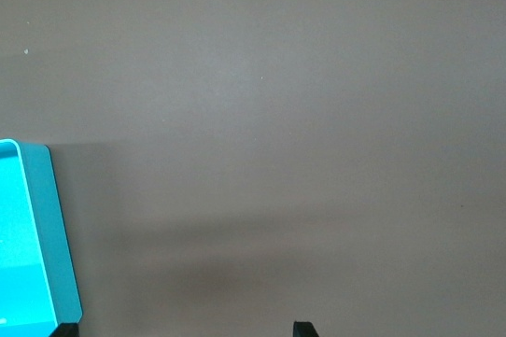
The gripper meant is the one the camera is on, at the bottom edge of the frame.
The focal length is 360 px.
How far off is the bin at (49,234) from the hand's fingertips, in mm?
About 436 mm.
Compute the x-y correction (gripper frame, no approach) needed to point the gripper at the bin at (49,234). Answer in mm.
229 mm to the left and 34 mm down.
